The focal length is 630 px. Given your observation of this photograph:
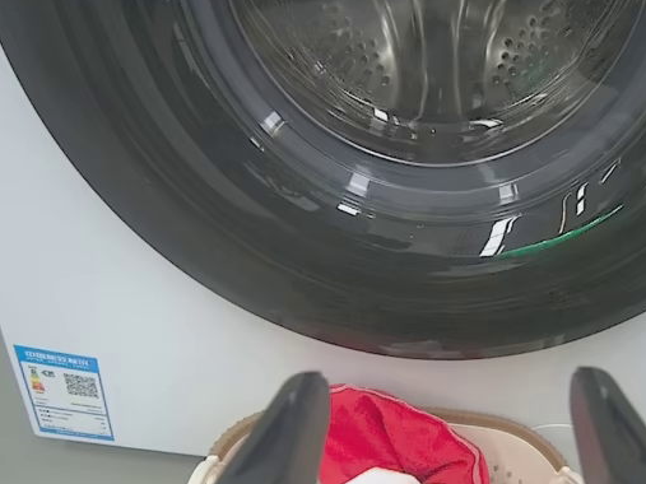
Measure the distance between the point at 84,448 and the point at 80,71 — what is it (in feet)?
1.265

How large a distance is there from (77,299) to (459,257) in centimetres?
29.2

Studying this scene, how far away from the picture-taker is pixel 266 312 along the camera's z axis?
446 millimetres

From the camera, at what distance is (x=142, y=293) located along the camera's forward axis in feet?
1.621

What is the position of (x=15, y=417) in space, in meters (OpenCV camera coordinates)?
(-0.288, 0.169, 0.643)

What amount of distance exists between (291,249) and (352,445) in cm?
16.1

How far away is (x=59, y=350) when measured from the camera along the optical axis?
21.29 inches

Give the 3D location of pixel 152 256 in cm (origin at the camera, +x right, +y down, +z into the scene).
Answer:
(-11.8, 1.1, 47.3)

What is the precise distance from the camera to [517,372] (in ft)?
1.576

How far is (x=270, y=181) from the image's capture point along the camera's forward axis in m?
0.414

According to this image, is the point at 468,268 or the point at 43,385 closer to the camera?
the point at 468,268

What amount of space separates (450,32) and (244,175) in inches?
6.20

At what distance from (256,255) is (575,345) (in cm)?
25.2

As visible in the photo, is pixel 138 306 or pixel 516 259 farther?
pixel 138 306

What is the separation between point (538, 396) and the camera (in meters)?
0.491

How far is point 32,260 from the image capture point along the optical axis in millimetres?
495

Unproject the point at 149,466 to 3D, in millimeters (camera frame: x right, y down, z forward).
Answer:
(-157, 209, 602)

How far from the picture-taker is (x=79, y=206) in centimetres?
46.1

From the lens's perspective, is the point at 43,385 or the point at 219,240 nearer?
the point at 219,240

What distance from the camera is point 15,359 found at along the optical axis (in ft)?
1.823

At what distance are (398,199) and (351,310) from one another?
0.085m
